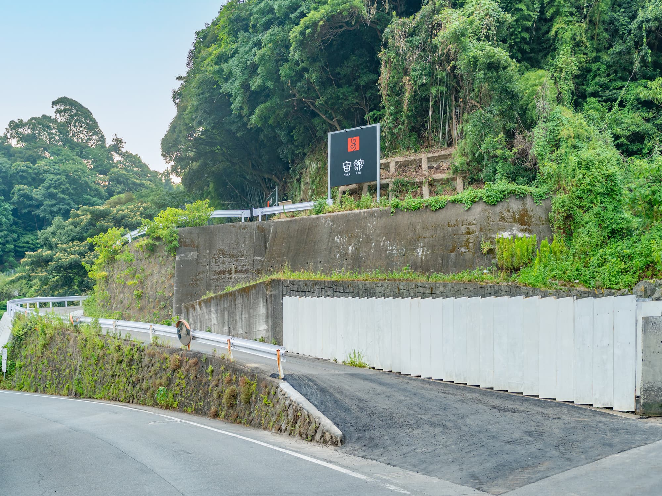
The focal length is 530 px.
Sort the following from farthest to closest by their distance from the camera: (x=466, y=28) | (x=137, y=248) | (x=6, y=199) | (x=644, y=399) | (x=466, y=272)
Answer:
1. (x=6, y=199)
2. (x=137, y=248)
3. (x=466, y=28)
4. (x=466, y=272)
5. (x=644, y=399)

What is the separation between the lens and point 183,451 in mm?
7914

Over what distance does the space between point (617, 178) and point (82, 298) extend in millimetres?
28644

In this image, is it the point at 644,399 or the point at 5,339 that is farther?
the point at 5,339

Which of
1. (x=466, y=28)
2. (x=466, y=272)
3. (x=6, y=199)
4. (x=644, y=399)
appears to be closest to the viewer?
(x=644, y=399)

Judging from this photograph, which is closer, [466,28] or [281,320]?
[281,320]

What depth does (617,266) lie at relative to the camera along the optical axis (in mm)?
12414

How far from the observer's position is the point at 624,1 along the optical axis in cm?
2150

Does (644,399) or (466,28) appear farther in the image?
(466,28)

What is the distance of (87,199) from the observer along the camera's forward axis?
6059 cm

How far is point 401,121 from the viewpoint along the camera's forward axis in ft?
82.1

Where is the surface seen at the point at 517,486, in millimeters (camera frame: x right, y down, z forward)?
(1947, 2501, 5527)

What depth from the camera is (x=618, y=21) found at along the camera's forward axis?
21.2m

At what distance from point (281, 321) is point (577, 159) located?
32.4ft

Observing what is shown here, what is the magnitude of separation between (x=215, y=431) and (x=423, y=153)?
1791 cm

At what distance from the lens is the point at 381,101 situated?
94.9 feet

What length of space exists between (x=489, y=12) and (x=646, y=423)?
17.0 m

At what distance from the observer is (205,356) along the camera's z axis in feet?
40.5

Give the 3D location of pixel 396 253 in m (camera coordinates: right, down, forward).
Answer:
(2.21, 0.17, 17.91)

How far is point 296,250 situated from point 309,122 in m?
13.2

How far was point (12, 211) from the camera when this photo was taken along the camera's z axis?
61062 mm

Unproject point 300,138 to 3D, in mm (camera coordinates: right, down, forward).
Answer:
(-1850, -6651, 31938)

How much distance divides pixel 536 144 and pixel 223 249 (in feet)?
44.2
